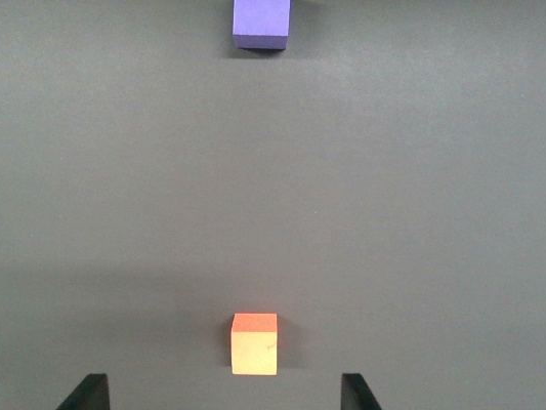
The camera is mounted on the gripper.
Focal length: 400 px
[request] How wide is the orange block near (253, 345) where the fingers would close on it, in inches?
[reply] 2.4 in
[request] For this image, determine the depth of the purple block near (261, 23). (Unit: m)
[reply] 0.436 m
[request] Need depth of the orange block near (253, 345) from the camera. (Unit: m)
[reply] 0.525 m
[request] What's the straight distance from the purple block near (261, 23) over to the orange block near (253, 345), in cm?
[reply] 38.9 cm
